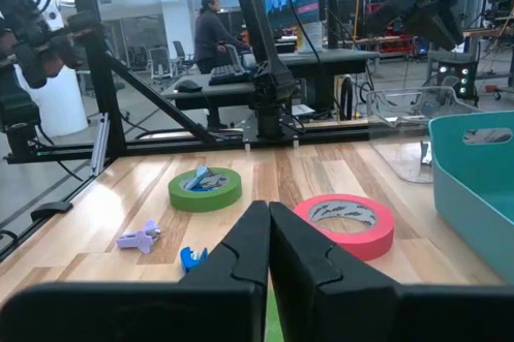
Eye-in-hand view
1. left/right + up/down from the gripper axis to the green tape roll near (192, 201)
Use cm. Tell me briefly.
Shift 7.8 cm left and 18.5 cm down.
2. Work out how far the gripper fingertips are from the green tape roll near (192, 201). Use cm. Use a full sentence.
The distance from the fingertips to the green tape roll near (192, 201) is 40.7 cm.
